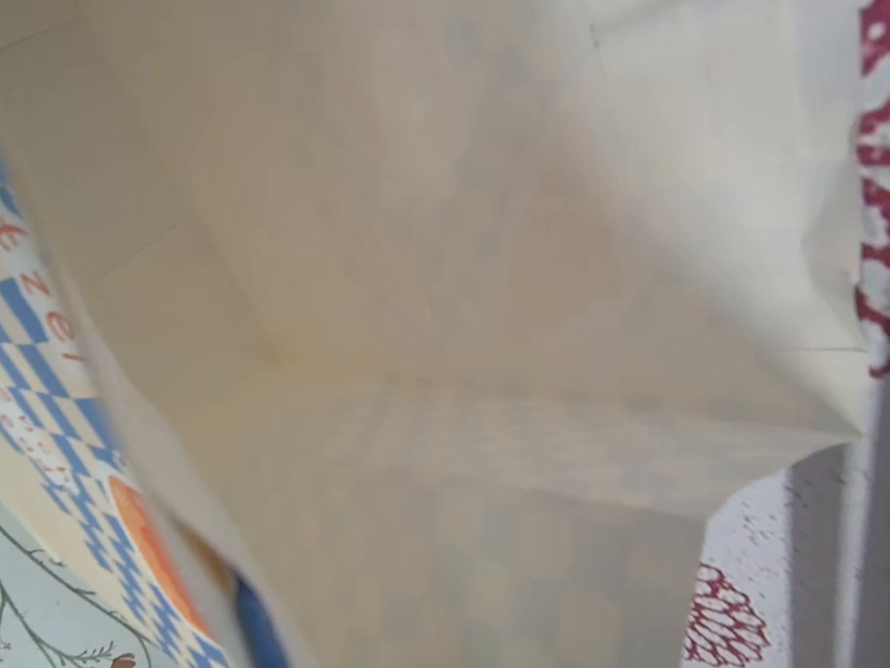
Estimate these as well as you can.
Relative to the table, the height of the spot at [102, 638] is 0 mm.
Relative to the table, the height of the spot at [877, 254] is 291 mm.
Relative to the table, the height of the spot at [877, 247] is 291 mm.
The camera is 324 mm above the table.
